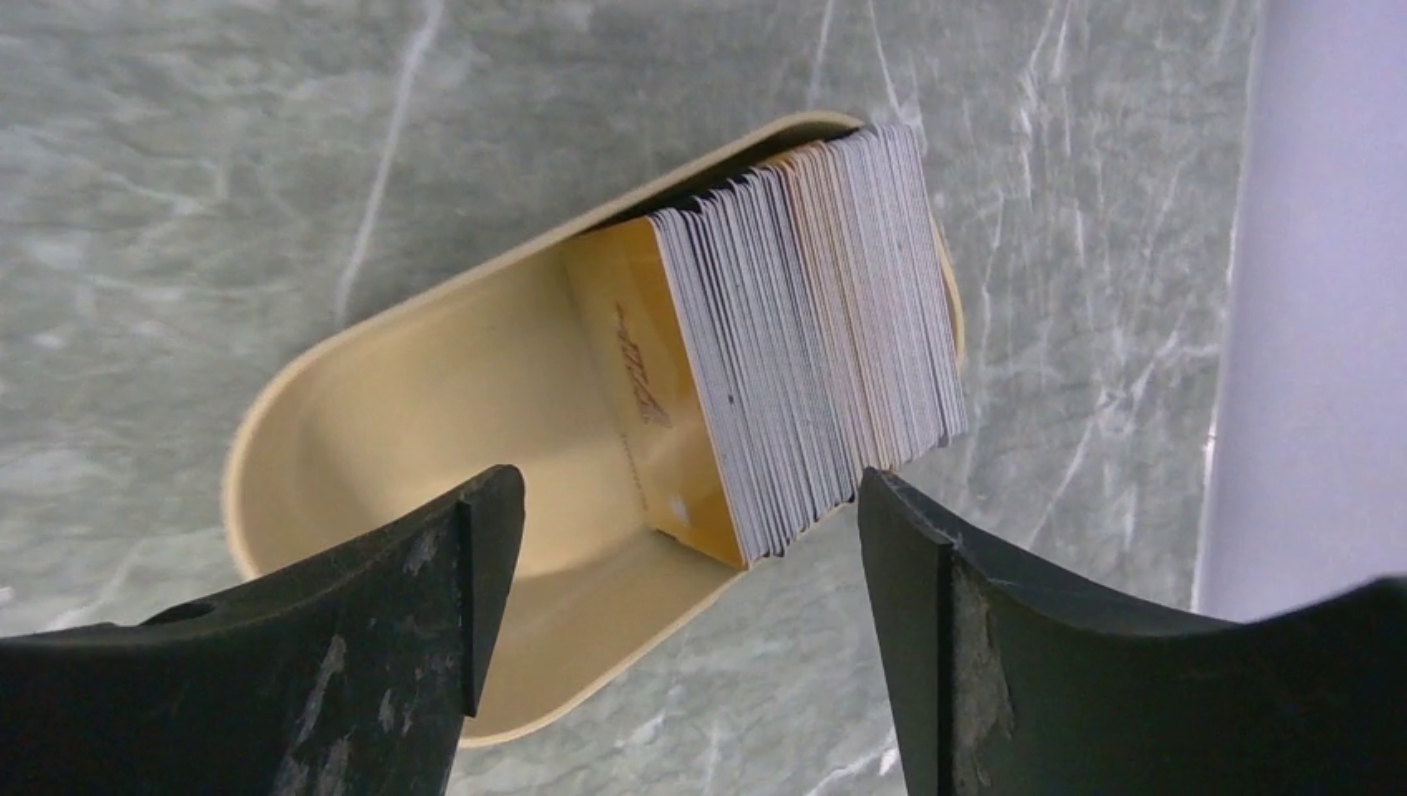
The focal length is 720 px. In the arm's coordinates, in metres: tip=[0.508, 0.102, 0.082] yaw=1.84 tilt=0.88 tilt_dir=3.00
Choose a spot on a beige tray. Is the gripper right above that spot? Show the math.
Beige tray: at (447, 390)
Spot straight below the gripper: (595, 438)
Error right in the image ≈ -0.040 m
Error up in the image ≈ 0.015 m
Image right, in the arm's axes = (cos(yaw), sin(yaw)) = (cos(1.84), sin(1.84)) = (-0.266, 0.964)
Image up, in the arm's axes = (-sin(yaw), cos(yaw)) = (-0.964, -0.266)
Move = error right × image right + error up × image up = -0.040 × (-0.266, 0.964) + 0.015 × (-0.964, -0.266) = (-0.004, -0.043) m
New position = tip + move = (0.508, 0.102) + (-0.004, -0.043) = (0.504, 0.059) m
Length of the move = √((-0.004)² + (-0.043)²) = 0.043 m
Lined up (within 0.02 m)? 0.043 ≥ 0.02, so no
